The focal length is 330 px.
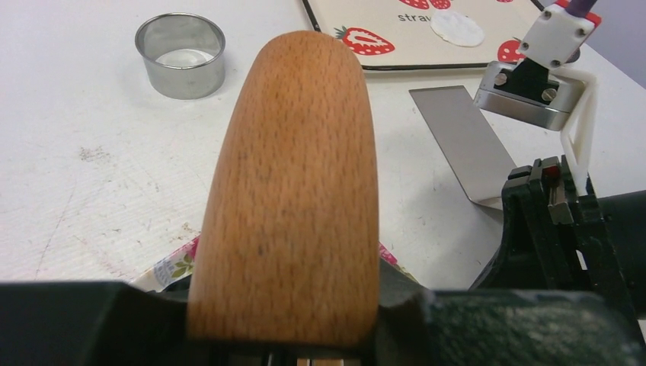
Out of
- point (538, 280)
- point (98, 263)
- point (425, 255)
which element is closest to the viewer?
point (538, 280)

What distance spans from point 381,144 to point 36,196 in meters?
0.265

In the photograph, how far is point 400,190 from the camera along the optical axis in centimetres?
28.0

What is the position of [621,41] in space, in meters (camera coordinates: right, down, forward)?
(0.432, -0.210, 0.470)

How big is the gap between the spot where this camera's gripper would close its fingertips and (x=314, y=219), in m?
0.090

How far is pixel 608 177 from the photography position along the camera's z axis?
340 mm

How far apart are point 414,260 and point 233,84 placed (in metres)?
0.220

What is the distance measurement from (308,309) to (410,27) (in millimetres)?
422

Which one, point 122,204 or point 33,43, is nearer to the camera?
point 122,204

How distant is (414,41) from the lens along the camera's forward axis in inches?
15.17

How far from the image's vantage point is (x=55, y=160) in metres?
0.235

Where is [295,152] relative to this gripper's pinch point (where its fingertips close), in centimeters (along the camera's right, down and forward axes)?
(0.0, -2.4, -8.4)

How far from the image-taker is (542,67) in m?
0.136

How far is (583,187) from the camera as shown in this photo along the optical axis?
13.6 centimetres

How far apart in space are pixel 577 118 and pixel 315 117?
0.131 m

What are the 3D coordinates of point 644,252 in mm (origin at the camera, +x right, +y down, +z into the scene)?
(131, 26, 132)

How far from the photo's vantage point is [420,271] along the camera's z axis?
0.809 ft

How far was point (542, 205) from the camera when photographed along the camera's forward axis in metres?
0.144

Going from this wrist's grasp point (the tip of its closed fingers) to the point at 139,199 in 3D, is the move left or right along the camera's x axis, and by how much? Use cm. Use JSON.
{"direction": "left", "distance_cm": 12.4}

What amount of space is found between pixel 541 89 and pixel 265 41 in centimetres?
27.4

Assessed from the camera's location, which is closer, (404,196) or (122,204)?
(122,204)

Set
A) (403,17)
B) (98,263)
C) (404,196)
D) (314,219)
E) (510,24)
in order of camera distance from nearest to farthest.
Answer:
(314,219)
(98,263)
(404,196)
(403,17)
(510,24)

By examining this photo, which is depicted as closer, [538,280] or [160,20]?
[538,280]

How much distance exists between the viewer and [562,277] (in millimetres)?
145

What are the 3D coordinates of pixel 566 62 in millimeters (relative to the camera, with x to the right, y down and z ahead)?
(98, -50, 131)

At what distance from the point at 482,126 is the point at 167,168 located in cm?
30.1

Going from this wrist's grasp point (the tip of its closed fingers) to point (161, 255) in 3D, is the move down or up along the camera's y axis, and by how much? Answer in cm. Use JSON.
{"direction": "down", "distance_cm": 2.8}
